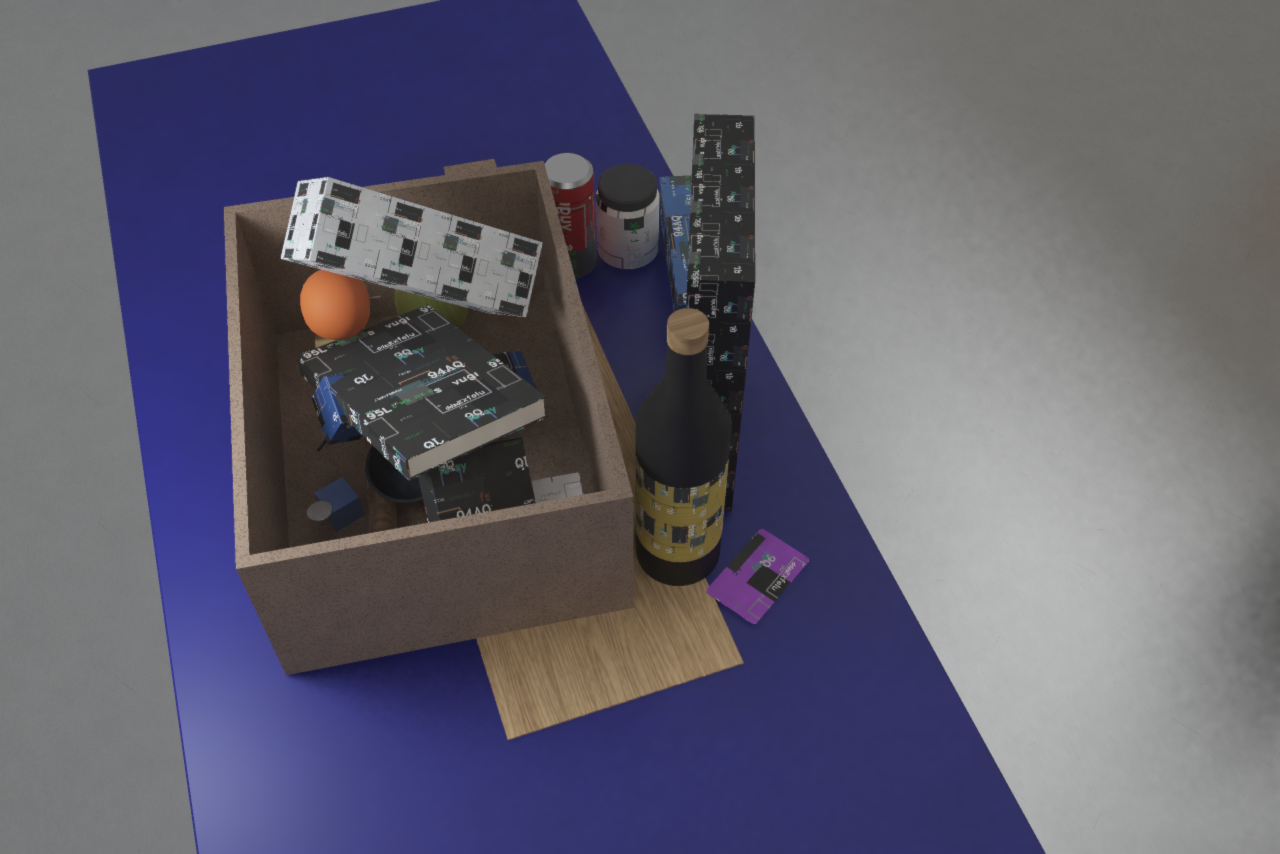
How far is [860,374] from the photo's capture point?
2.48m

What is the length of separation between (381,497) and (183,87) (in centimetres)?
71.0

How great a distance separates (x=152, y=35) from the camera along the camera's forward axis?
10.343ft

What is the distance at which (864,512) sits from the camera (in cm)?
228.6

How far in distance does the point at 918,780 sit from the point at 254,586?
0.54 m

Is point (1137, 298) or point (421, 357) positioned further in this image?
point (1137, 298)

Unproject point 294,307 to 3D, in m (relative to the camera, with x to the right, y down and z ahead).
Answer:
(-0.348, -0.120, 1.288)

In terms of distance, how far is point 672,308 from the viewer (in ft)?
4.40

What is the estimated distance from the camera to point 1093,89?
302.7 centimetres

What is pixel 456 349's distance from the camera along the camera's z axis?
113.4 cm

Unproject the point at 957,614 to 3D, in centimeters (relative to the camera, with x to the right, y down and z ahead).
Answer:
(53.5, 31.6, 215.9)

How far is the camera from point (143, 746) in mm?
2012

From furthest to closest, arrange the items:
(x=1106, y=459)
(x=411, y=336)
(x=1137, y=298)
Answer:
(x=1137, y=298), (x=1106, y=459), (x=411, y=336)

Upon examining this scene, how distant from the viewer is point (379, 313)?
1.32m

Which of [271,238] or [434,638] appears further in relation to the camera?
[271,238]

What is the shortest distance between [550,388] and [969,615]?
3.787 feet

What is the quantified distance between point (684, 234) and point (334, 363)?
1.356ft

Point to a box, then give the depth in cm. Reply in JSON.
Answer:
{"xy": [410, 247], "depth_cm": 107.3}
